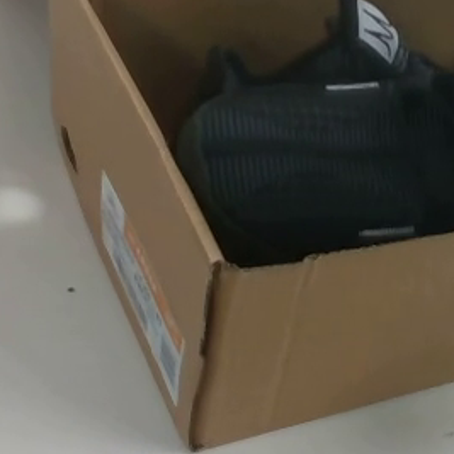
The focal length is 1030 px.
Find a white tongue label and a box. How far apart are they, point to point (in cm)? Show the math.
White tongue label: at (378, 31), depth ≈ 51.5 cm
Box: at (279, 346), depth ≈ 43.0 cm
Difference across the image ≈ 16.4 cm
Depth difference = 51.5 − 43.0 = 8.5 cm
Straight-line distance = √(difference across the image² + depth difference²) = √(16.4² + 8.5²) = 18.5 cm
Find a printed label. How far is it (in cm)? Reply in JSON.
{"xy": [121, 242], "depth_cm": 48.9}
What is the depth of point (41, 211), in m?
0.545
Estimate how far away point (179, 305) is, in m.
0.425
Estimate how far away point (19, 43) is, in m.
0.625
